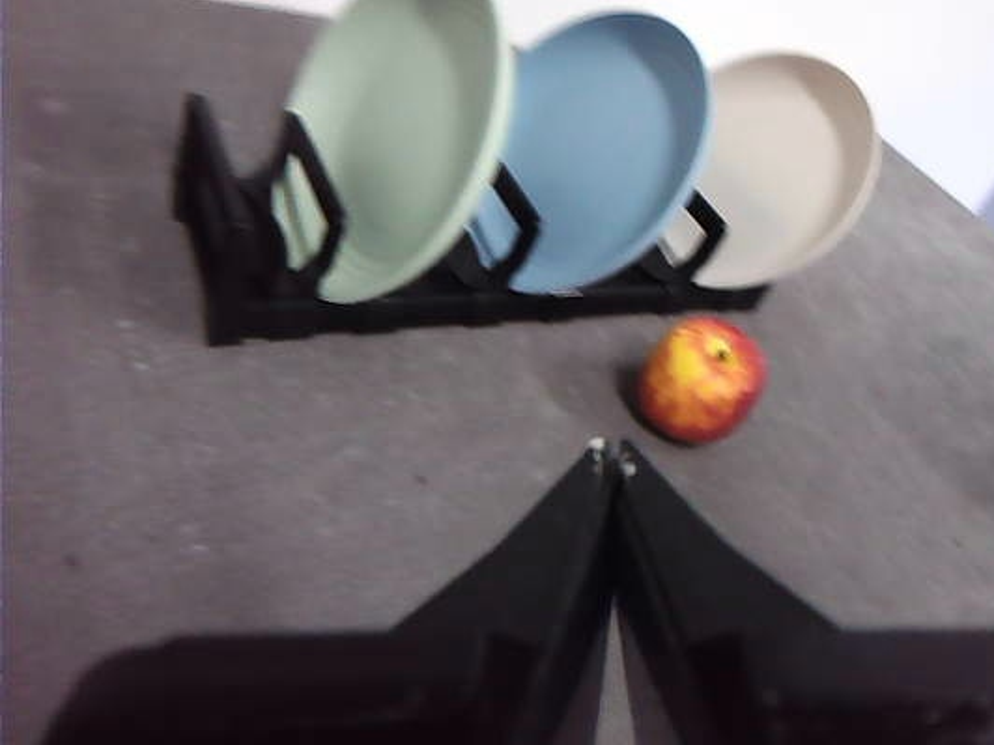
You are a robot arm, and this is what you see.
Query: check: width of the apple seen at (701, 381) < 100 mm?
Result: Yes
Query: Which of these two is further from the camera: the table seen at (227, 467), the apple seen at (701, 381)?
Result: The apple
Query: Say how far the table seen at (227, 467) is from the plate rack seen at (234, 249).
Result: 103 mm
